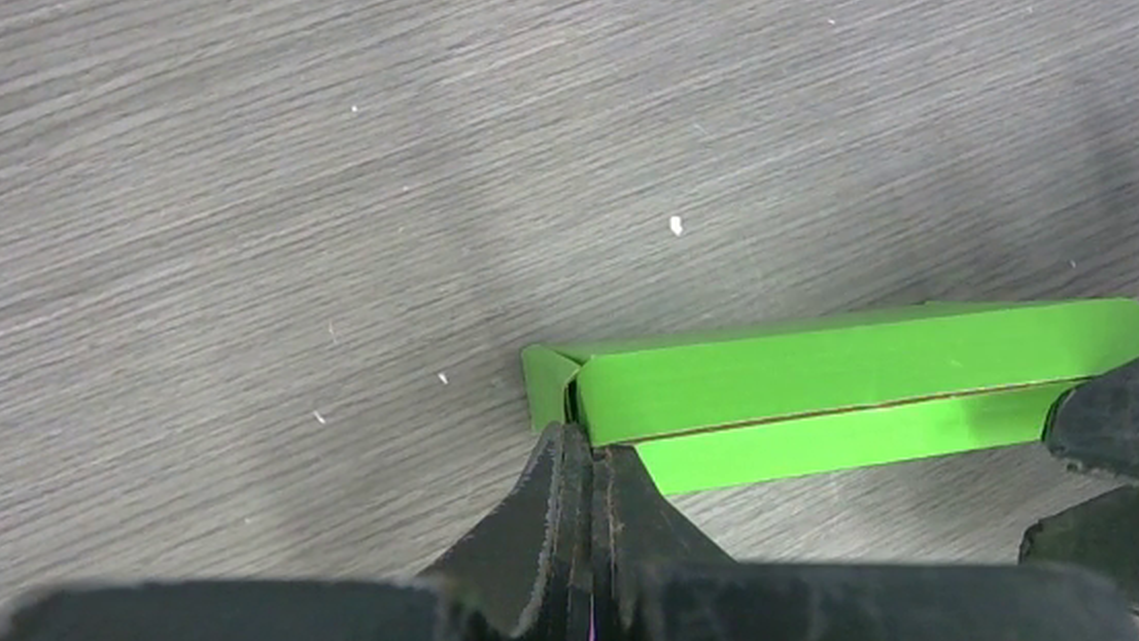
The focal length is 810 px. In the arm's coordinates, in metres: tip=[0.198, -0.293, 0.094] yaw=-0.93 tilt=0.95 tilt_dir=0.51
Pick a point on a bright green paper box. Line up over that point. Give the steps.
Bright green paper box: at (932, 380)
Spot straight below the gripper: (538, 437)
Error right in the picture ≈ 0.063 m
Error up in the picture ≈ 0.013 m
Picture right, in the arm's axes = (cos(yaw), sin(yaw)) = (cos(-0.93), sin(-0.93)) = (0.598, -0.802)
Picture up, in the arm's axes = (-sin(yaw), cos(yaw)) = (0.802, 0.598)
Move = error right · picture right + error up · picture up = 0.063 · (0.598, -0.802) + 0.013 · (0.802, 0.598) = (0.048, -0.043) m
Goal = tip + move = (0.198, -0.293) + (0.048, -0.043) = (0.246, -0.336) m
Distance to move = √(0.048² + (-0.043)²) = 0.064 m
Lined up before the move (within 0.02 m)? 0.064 ≥ 0.02, so no
